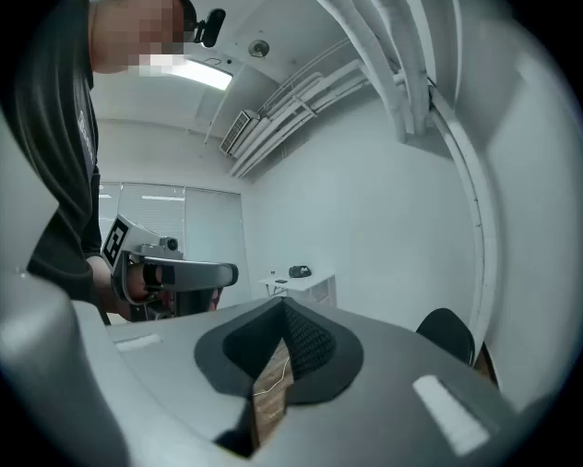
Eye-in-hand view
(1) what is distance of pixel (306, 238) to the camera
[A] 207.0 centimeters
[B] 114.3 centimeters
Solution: A
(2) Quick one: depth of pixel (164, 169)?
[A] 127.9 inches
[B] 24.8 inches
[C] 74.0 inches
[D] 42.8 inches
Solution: C
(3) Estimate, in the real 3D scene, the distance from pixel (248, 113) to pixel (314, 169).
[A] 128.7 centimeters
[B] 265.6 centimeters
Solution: A
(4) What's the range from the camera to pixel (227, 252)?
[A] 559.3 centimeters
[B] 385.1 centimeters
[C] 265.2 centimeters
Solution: C
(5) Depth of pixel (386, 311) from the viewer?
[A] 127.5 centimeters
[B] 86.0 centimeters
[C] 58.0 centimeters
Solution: A
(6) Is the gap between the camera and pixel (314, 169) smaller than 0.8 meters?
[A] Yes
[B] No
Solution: B
